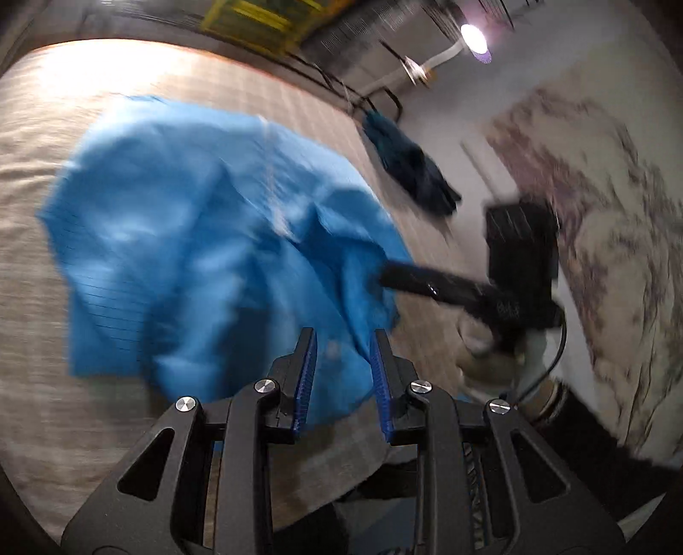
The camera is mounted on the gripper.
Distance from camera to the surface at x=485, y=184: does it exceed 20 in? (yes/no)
Yes.

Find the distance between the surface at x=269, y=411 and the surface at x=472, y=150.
Roughly 1572 mm.

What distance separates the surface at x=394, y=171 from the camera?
Roughly 543 mm.

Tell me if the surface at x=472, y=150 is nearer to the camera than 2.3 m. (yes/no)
Yes.

